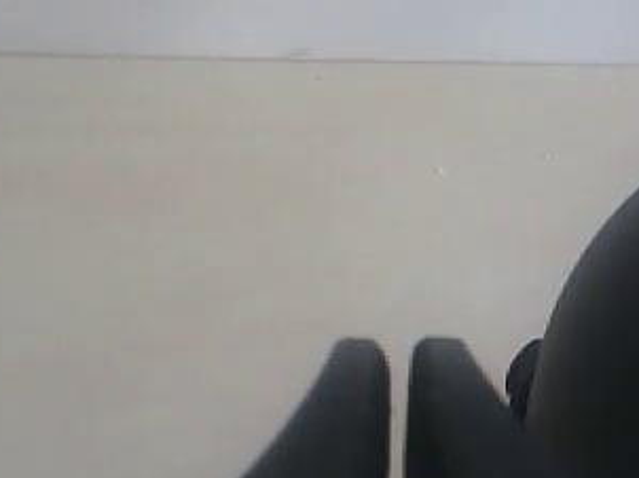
Q1. distance camera point (322, 333)
A1. around 56.2 centimeters

Q2. closest to cam between point (282, 85) and point (100, 466)?
A2. point (100, 466)

Q3. What's the distance from my viewpoint to point (183, 280)?
A3. around 55.3 centimeters

Q4. Which is further off, point (233, 451) or point (597, 11)?
A4. point (597, 11)

Q5. Is the gap between the camera and point (49, 170) smaller than 100 centimeters?
A5. yes

